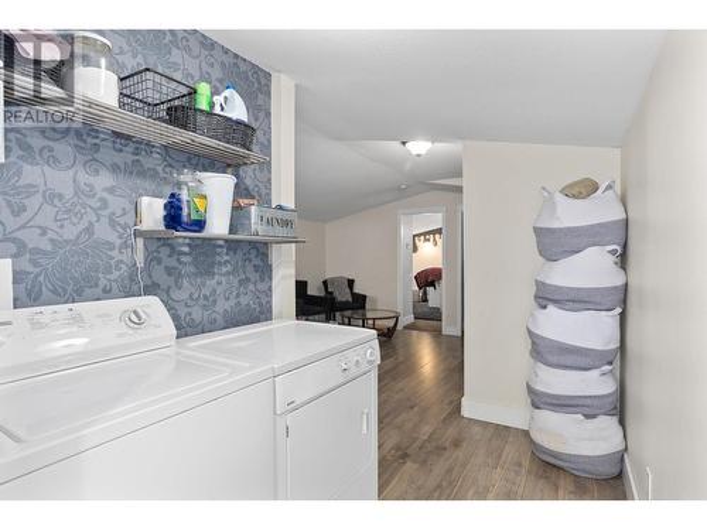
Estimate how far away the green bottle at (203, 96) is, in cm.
146.1
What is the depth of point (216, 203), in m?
1.496
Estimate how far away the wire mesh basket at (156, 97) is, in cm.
147.1
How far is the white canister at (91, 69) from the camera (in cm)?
114.3
